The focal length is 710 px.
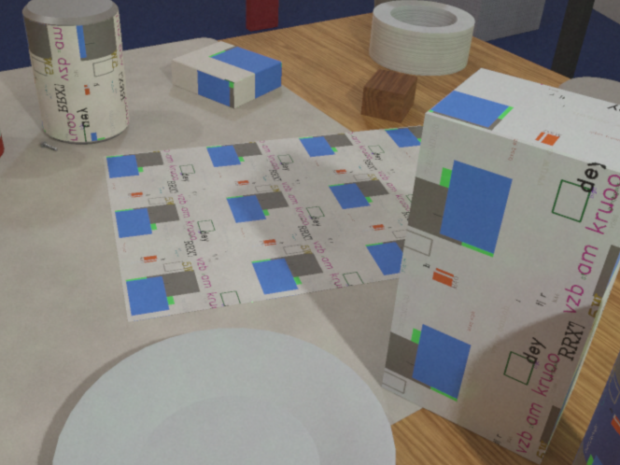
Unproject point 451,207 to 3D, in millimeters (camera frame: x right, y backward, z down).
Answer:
(63, -317, -11)

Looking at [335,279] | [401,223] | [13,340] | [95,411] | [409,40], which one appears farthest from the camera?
[409,40]

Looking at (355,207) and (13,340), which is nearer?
(13,340)

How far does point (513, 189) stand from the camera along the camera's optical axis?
0.30 m

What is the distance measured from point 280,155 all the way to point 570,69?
187.1 cm

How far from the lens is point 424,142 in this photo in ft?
1.01

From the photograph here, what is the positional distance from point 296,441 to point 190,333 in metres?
0.09

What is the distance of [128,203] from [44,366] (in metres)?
0.17

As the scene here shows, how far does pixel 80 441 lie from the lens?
0.34 m

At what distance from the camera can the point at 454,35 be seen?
2.486 ft

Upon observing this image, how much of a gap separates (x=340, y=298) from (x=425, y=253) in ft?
0.43

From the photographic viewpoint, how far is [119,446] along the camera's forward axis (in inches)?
13.68

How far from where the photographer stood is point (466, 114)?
0.30m

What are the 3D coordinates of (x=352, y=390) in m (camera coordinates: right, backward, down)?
(0.022, -0.371, 0.083)

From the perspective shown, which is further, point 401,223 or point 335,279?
point 401,223

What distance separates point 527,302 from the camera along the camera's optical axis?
1.045 feet

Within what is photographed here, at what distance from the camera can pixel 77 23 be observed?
547 mm

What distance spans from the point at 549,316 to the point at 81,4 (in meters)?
0.45

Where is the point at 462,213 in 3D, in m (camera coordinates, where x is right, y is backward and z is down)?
(0.068, -0.315, -0.009)

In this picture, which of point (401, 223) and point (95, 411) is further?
point (401, 223)

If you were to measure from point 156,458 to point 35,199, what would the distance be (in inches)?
10.51

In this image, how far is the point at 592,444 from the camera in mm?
289

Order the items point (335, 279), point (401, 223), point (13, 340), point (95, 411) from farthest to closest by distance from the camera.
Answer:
point (401, 223), point (335, 279), point (13, 340), point (95, 411)
